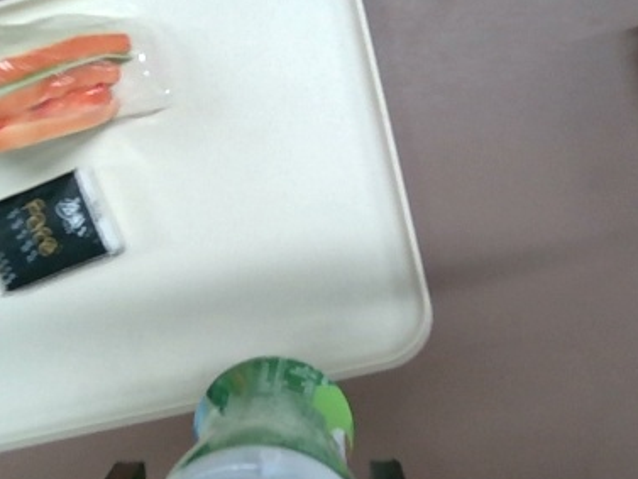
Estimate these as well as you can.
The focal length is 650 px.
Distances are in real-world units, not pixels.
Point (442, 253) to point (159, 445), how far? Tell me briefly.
22.3 centimetres
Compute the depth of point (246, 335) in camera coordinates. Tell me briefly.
Somewhere near 41.0 centimetres.
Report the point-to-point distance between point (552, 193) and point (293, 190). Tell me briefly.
15.5 centimetres
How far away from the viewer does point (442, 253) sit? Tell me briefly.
I'd estimate 40.1 centimetres.
